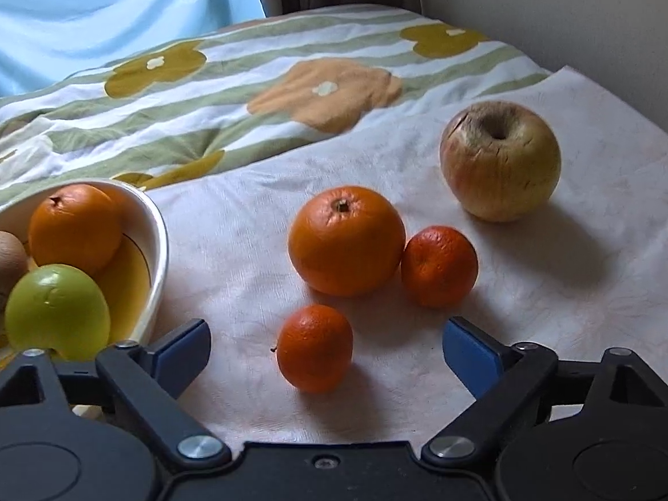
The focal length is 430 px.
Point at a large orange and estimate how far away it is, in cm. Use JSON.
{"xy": [346, 241], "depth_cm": 19.6}
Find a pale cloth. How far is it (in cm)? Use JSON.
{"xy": [609, 265], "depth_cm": 21.1}
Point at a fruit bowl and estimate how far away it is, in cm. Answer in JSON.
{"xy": [133, 278], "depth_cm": 22.3}
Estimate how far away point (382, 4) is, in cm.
135.3
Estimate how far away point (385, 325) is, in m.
0.20
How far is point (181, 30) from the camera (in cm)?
133.2
